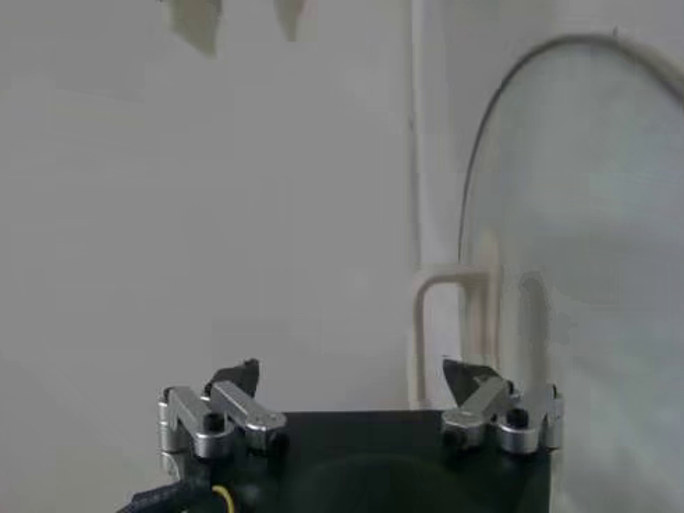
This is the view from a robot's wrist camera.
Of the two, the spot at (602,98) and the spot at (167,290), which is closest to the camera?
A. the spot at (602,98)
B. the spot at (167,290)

A

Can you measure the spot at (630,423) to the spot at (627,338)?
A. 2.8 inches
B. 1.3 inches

B

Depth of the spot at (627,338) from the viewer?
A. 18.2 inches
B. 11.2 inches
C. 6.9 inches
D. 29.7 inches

C

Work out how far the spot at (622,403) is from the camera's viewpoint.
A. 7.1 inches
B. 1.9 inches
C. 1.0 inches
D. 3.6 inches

A

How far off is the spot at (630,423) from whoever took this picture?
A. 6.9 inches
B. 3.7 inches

A

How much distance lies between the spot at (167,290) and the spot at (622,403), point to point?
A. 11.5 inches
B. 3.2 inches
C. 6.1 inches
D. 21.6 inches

D

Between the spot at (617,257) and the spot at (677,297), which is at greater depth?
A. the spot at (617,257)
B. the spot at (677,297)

A

